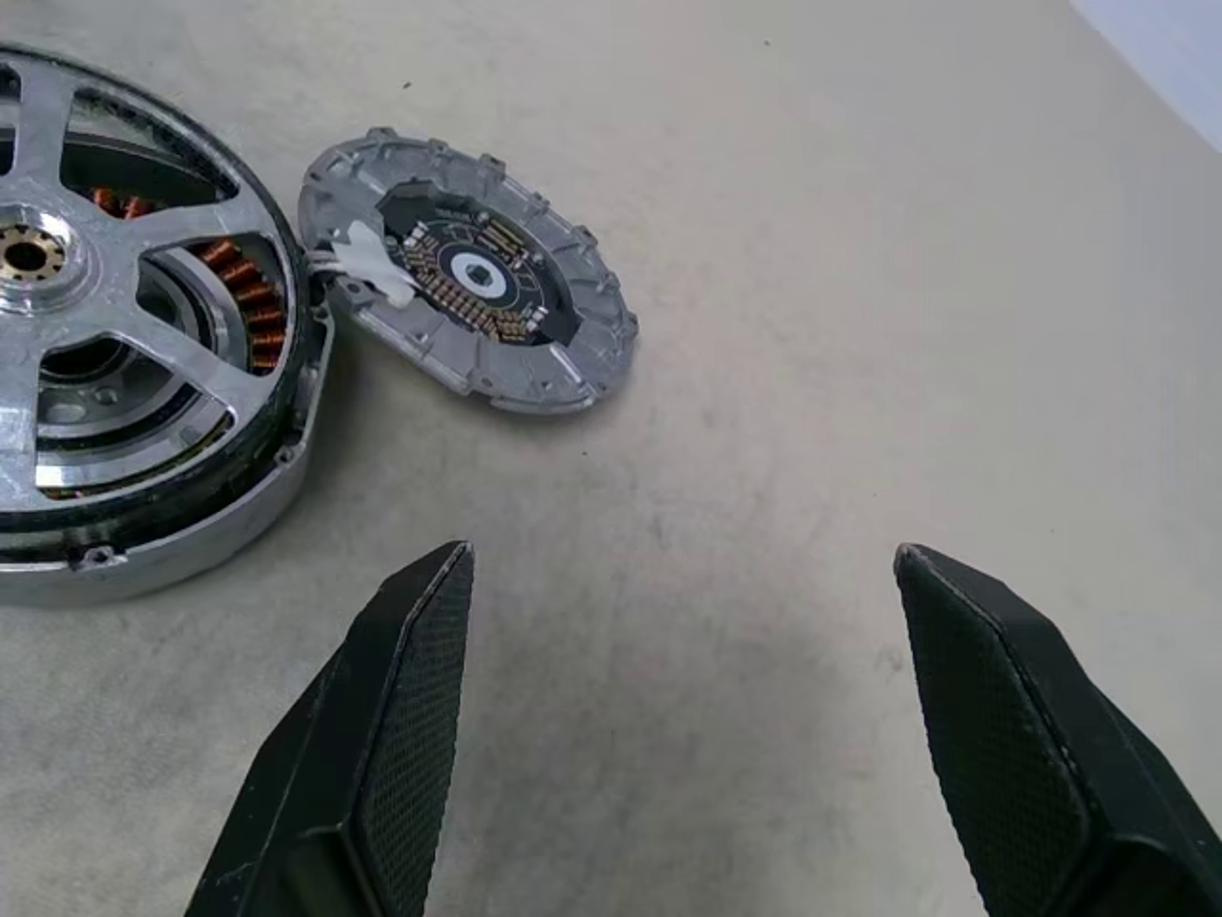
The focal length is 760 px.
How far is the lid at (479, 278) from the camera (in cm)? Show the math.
Real size ≈ 7.8 cm
Edges: (315, 164), (623, 377)
Apparent size = √((623 − 315)² + (377 − 164)²) = 374 px
Distance from the camera = focal length × real size / apparent size = 760 × 7.8 / 374 = 15.9 cm
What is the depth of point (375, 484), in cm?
14.3
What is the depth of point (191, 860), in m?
0.104
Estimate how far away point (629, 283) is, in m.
0.199
